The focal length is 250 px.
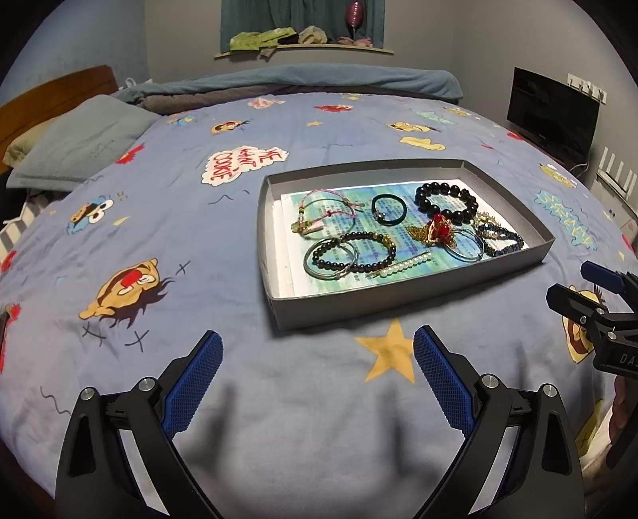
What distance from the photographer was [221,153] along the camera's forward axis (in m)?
0.420

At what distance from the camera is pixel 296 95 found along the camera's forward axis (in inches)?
35.28

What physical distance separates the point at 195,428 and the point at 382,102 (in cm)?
102.7

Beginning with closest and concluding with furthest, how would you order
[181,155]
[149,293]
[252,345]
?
[252,345] < [149,293] < [181,155]

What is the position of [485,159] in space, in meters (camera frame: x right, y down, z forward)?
(0.359, -0.224, 0.405)

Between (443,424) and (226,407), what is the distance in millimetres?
146

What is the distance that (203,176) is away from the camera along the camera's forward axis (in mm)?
354

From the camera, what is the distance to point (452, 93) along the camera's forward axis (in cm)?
92.1

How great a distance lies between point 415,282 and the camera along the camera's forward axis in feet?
0.507

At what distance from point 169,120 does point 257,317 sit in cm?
95.8

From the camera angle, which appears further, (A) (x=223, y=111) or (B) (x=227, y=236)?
(A) (x=223, y=111)

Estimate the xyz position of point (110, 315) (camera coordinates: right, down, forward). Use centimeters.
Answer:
(-19.2, 4.7, 16.2)

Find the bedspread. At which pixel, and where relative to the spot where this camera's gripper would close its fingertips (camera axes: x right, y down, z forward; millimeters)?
[159,223], offset (-211, -89, 143)

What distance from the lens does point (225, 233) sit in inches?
9.92

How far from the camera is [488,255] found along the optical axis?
20.6 centimetres

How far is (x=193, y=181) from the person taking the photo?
1.135 ft

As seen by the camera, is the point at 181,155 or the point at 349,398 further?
the point at 181,155

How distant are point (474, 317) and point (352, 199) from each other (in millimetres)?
190
